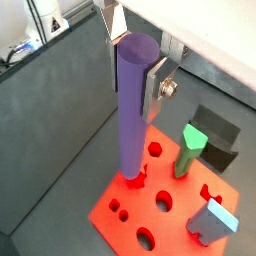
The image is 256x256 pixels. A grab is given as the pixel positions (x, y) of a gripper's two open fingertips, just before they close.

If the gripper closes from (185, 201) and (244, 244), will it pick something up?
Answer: Yes

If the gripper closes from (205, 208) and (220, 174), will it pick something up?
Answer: No

